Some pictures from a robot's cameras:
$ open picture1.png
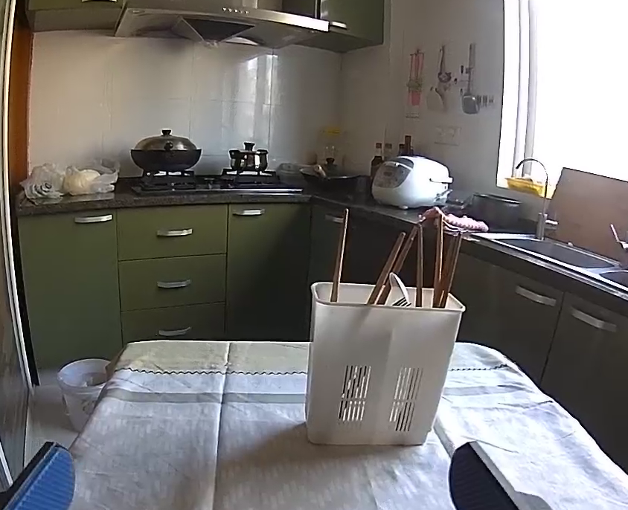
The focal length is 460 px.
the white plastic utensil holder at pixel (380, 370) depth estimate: 1.4 feet
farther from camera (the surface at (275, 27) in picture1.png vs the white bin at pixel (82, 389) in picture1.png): the surface at (275, 27) in picture1.png
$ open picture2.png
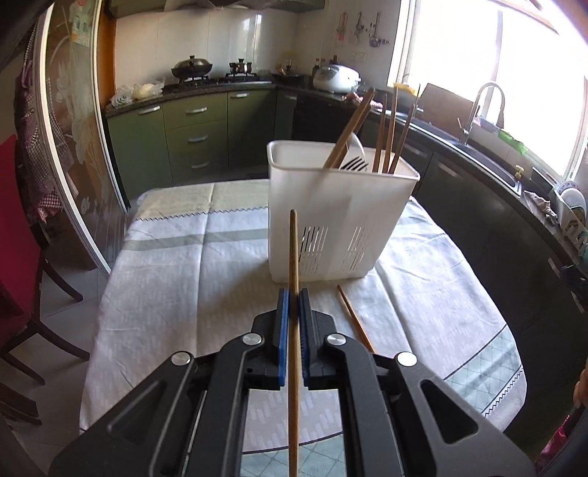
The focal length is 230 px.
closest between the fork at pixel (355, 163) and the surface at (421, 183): the fork at pixel (355, 163)
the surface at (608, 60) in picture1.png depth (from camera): 4.6 feet
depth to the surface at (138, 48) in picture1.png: 6.6 feet
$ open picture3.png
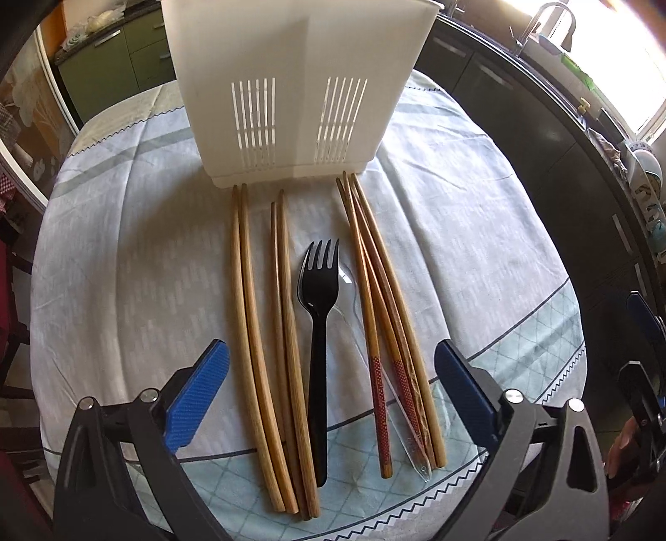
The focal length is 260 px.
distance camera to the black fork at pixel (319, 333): 0.5 feet
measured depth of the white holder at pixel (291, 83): 0.4 feet
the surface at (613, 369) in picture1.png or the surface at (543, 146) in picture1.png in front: the surface at (613, 369) in picture1.png
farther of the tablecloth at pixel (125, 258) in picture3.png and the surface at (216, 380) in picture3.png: the tablecloth at pixel (125, 258) in picture3.png
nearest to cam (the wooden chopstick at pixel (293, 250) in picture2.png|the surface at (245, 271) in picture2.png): the wooden chopstick at pixel (293, 250) in picture2.png
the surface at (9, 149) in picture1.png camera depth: 4.8 feet
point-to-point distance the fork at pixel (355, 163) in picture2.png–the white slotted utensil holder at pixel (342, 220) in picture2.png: 0.2 feet
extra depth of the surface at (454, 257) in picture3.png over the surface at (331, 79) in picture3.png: 0.3 feet
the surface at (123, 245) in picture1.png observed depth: 5.6 feet
